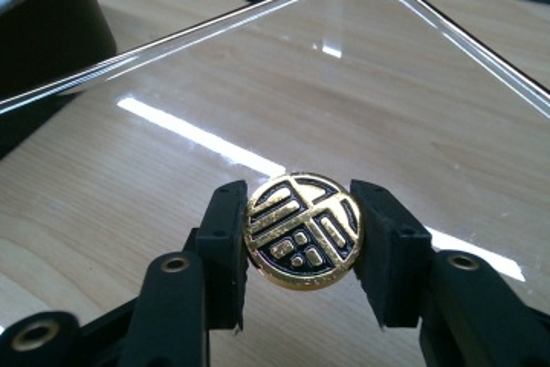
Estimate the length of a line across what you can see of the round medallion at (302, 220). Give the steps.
Actual size ≈ 2.9 cm
Edge pixels: (302, 173), (302, 289)
Size in the image = 289 - 173 = 116 px
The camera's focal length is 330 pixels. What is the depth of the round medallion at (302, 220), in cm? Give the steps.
Distance from the camera = focal length · actual size / size in the image = 330 · 2.9 / 116 = 8.2 cm
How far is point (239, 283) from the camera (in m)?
0.073
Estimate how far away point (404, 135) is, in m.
0.203
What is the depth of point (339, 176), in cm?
18.7
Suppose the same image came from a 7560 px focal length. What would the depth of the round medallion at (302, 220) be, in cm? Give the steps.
Distance from the camera = focal length · actual size / size in the image = 7560 · 2.9 / 116 = 189.0 cm
